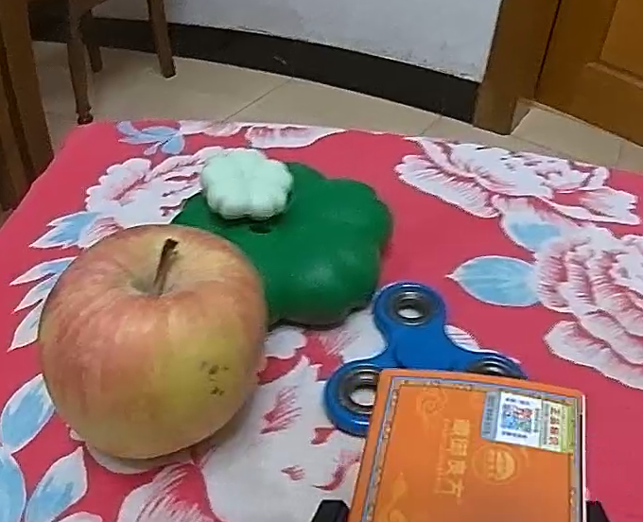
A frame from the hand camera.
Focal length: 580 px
Judging by eye, the surface at (x=34, y=286) is 252 millimetres from the camera.
From the lens, the surface at (x=51, y=491) is about 174 millimetres away.
The distance from the camera to the surface at (x=261, y=97) comes out to 1653 millimetres.
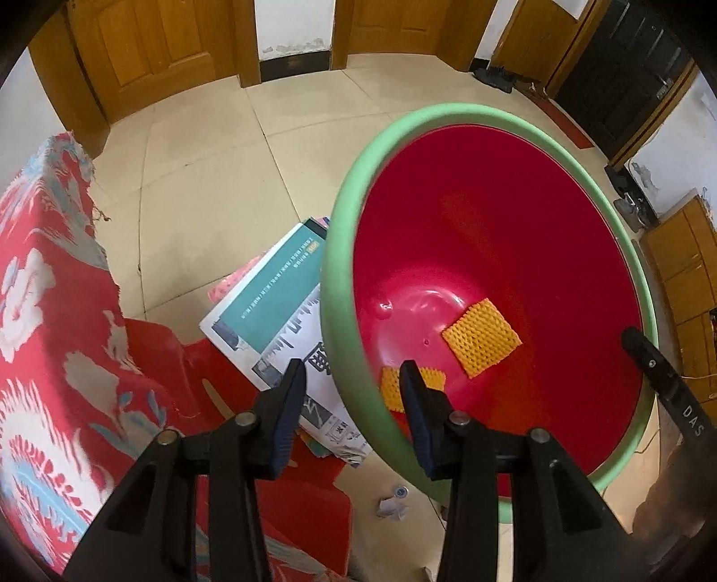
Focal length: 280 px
Judging by eye, the surface at (x=547, y=167) is 151 millimetres from the camera.
From the lens, the surface at (x=515, y=109) is about 1165 millimetres away.
The distance from the camera to the surface at (x=402, y=216) comes out to 175 millimetres.
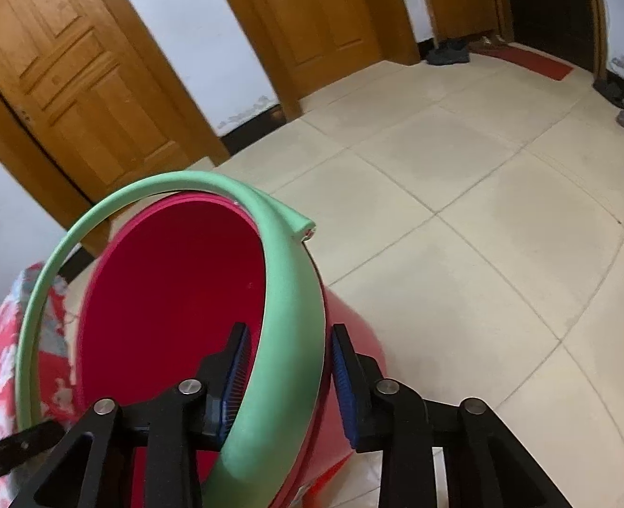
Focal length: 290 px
Judging by eye, the surface at (x=421, y=380) is 551 millimetres from the camera.
From the lens, the surface at (x=513, y=332) is about 526 millimetres away.
The distance from the camera to the surface at (x=390, y=15) comes out to 1259 millimetres.
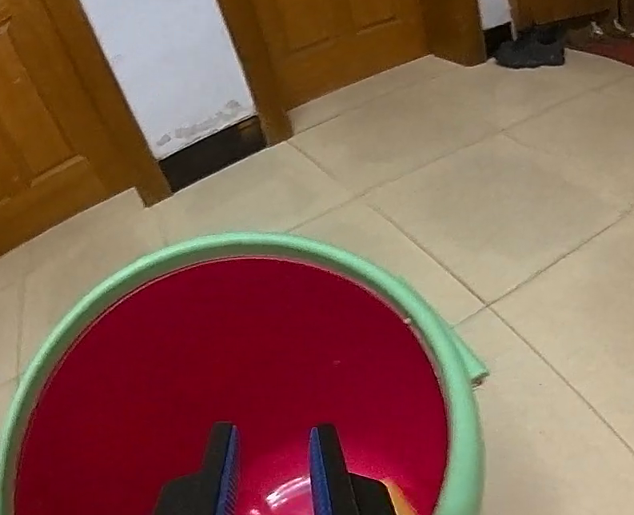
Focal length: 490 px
Judging by eye, the surface at (x=205, y=22) is 1317 millimetres from the camera.
From the lens, the surface at (x=209, y=193) is about 1474 millimetres away.
The distance from the camera to the surface at (x=49, y=328) comes out to 1181 millimetres.
